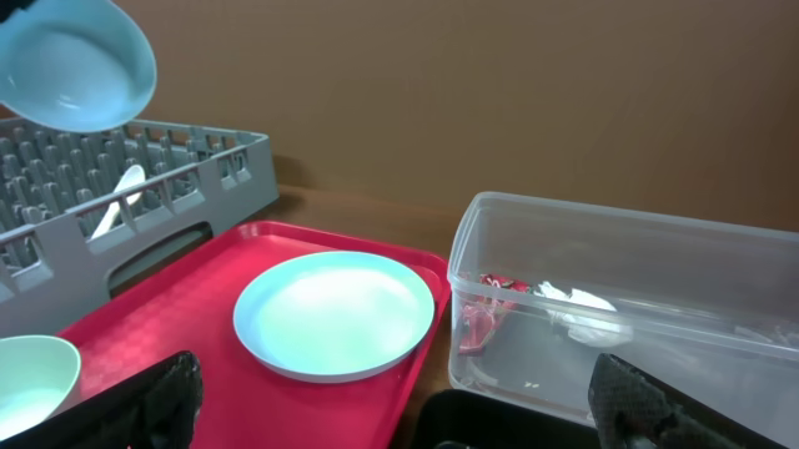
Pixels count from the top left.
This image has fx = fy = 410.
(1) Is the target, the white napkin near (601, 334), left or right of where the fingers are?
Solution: right
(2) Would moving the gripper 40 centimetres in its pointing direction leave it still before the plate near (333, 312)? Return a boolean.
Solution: false
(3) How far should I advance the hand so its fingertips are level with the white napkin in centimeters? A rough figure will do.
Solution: 13 centimetres
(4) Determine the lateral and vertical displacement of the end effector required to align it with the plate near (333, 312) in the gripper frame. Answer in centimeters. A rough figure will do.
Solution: left: 6 centimetres and down: 17 centimetres
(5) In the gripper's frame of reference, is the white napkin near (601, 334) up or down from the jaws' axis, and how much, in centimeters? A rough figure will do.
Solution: down: 10 centimetres
